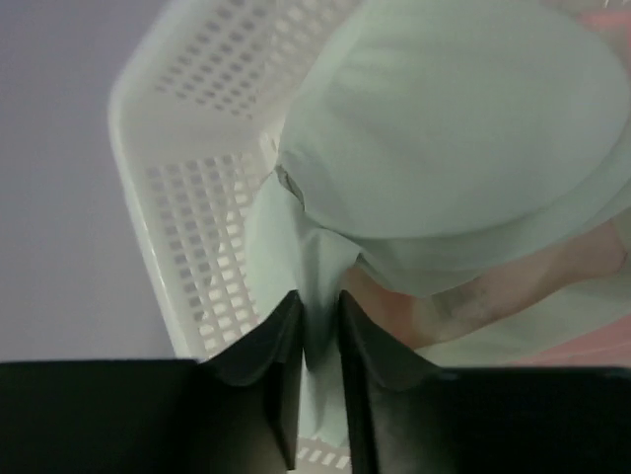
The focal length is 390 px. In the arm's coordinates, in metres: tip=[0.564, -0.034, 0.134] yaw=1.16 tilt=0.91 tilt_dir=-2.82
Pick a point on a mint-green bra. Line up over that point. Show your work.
Mint-green bra: pixel (444, 128)
Going straight down, the gripper lands at: (361, 272)
Gap right in the image ~ 0.014 m
Gap up in the image ~ 0.062 m
Image right, in the arm's axes = (cos(yaw), sin(yaw)) = (cos(1.16), sin(1.16)) = (0.399, 0.917)
Image up, in the arm's axes = (-sin(yaw), cos(yaw)) = (-0.917, 0.399)
Move = gap right * image right + gap up * image up = 0.014 * (0.399, 0.917) + 0.062 * (-0.917, 0.399) = (-0.051, 0.038) m
Target = tip + move = (0.564, -0.034) + (-0.051, 0.038) = (0.513, 0.004) m
Distance to move = sqrt((-0.051)**2 + 0.038**2) = 0.064 m
Lined up before moving (within 0.02 m)? 0.064 >= 0.02, so no
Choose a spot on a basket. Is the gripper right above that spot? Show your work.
Basket: pixel (187, 197)
Going straight down, the gripper lands at: (361, 272)
Gap right in the image ~ -0.156 m
Gap up in the image ~ 0.018 m
Image right, in the arm's axes = (cos(yaw), sin(yaw)) = (cos(1.16), sin(1.16)) = (0.399, 0.917)
Image up, in the arm's axes = (-sin(yaw), cos(yaw)) = (-0.917, 0.399)
Move = gap right * image right + gap up * image up = -0.156 * (0.399, 0.917) + 0.018 * (-0.917, 0.399) = (-0.079, -0.136) m
Target = tip + move = (0.564, -0.034) + (-0.079, -0.136) = (0.485, -0.170) m
Distance to move = sqrt((-0.079)**2 + (-0.136)**2) = 0.157 m
Lined up (within 0.02 m)? 0.157 >= 0.02, so no
